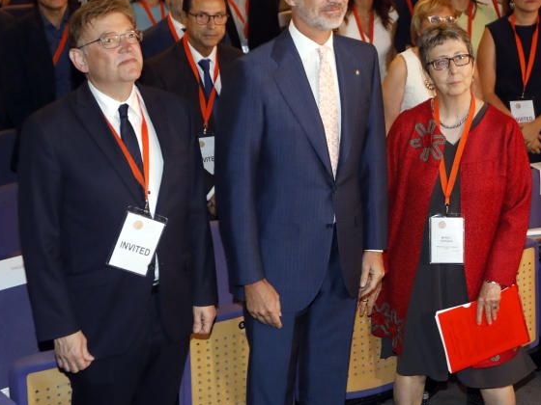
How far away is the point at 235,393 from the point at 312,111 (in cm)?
108

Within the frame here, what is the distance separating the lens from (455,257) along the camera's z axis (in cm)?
321

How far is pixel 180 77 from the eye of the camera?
13.8 feet

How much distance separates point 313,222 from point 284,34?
571 millimetres

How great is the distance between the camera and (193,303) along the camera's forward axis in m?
2.90

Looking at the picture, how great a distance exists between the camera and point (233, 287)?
117 inches

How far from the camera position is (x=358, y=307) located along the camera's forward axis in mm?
3510

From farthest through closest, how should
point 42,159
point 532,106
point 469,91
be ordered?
point 532,106 > point 469,91 > point 42,159

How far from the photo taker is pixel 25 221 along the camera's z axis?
2601 millimetres

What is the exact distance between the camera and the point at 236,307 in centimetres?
336

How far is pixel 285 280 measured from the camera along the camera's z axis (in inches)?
116

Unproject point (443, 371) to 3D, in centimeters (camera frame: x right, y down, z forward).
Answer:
(58, 57, 332)

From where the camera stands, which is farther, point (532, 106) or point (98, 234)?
point (532, 106)

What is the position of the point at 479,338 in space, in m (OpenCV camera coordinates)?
(0.68, 0.45, 3.25)

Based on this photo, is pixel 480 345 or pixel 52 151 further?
pixel 480 345

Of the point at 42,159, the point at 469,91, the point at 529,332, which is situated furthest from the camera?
the point at 529,332

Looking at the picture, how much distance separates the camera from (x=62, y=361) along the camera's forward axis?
2.67 metres

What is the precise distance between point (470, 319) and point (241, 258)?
33.6 inches

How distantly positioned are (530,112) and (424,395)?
5.43ft

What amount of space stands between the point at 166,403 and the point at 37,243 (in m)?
0.65

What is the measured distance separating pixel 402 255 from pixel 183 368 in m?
0.85

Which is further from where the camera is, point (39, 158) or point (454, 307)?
point (454, 307)

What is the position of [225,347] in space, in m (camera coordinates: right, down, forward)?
(-0.15, 0.49, 3.33)
